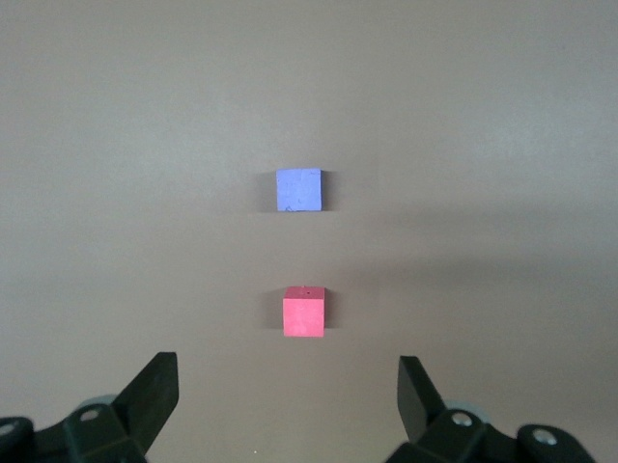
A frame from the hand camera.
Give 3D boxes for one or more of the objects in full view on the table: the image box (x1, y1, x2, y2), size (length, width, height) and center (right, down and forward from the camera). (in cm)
pink cube: [283, 286, 325, 337], [6.7, 6.1, 5.7], [-0.6, 12.0, 58.1] cm

